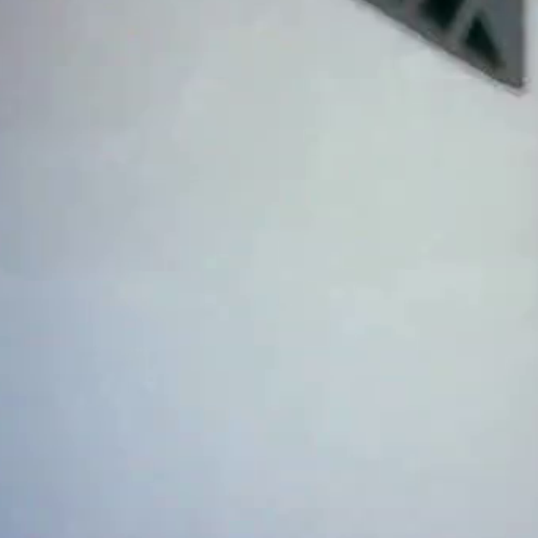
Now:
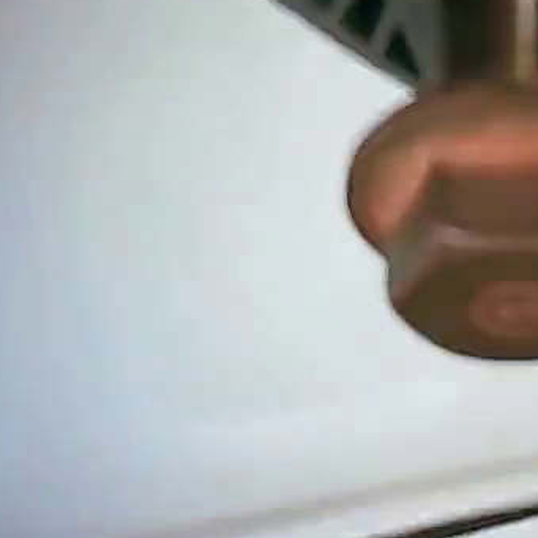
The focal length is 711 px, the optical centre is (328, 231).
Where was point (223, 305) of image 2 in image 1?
[300, 192]
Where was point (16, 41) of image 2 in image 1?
out of view
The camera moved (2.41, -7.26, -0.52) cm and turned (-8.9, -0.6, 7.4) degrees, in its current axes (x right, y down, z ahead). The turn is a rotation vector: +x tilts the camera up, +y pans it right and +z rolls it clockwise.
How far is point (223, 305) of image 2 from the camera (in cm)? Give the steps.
In image 1: (300, 192)
Lens distortion: small
Without the rotation = (300, 192) rotated by (8.9, 0.6, -7.4) degrees = (295, 83)
Shift in y = 83 - 305 = -222 px
Pixels from centre = 83 - 231 = -148 px
Depth = (focal length * move down - pixels from centre * move ahead) / shift = (711 * (-7.26) - (-148) * (-0.52)) / (-222) = (-5161.86 - 76.96) / (-222) = -5238.82 / (-222) = 23.6 cm
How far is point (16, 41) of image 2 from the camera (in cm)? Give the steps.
In image 1: out of view, so can't triangulate
Estimated depth ~ 22.7 cm
